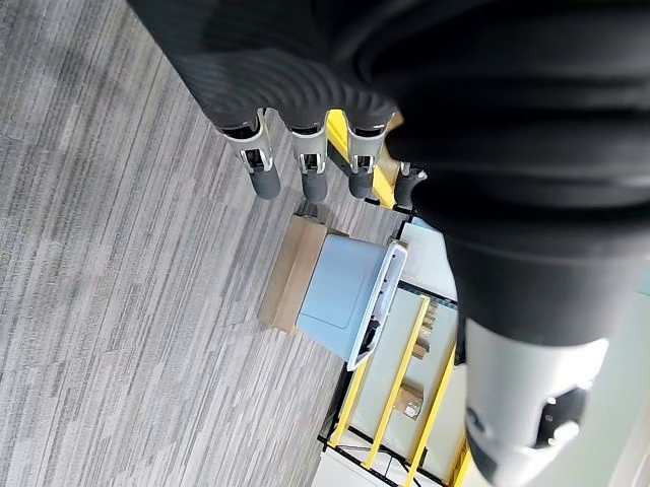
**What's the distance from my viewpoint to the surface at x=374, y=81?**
That's 6.3 cm.

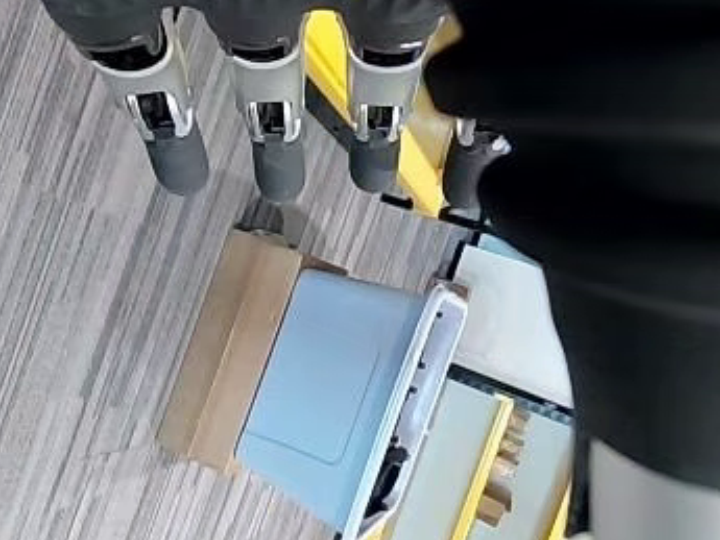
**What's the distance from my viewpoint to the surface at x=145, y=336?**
That's 100.3 cm.

